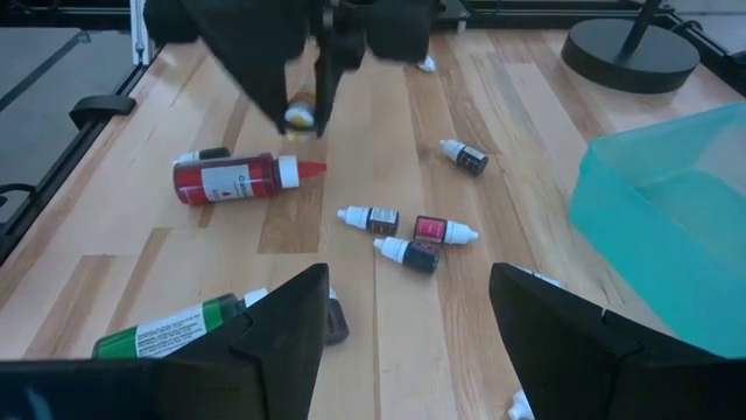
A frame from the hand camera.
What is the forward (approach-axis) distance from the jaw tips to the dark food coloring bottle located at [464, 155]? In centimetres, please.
About 24.7 cm.
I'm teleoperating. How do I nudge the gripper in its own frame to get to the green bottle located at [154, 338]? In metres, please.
Shift 0.133 m to the left, 0.083 m down and 0.074 m forward.
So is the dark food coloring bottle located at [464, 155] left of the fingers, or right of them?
Right.
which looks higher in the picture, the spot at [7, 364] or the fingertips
The fingertips are higher in the picture.
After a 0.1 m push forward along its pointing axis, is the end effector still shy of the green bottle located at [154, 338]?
no
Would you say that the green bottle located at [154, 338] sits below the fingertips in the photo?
Yes.
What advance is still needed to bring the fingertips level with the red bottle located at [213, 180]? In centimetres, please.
Something like 19.4 cm.
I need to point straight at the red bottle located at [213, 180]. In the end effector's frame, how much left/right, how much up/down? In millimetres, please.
To line the gripper up with the red bottle located at [213, 180] in its own frame, it should move 138 mm to the left and 26 mm down.
